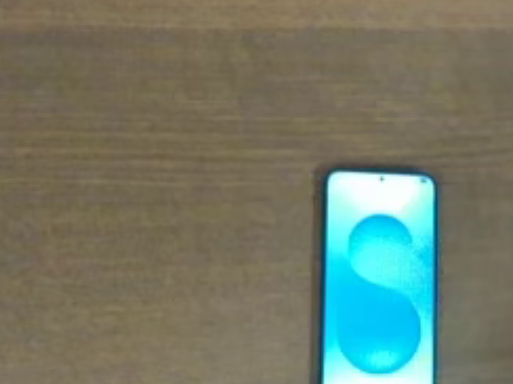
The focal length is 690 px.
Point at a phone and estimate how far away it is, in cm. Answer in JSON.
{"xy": [377, 322], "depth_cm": 43.9}
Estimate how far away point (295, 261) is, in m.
0.44
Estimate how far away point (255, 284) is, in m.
0.44
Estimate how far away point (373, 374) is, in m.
0.43
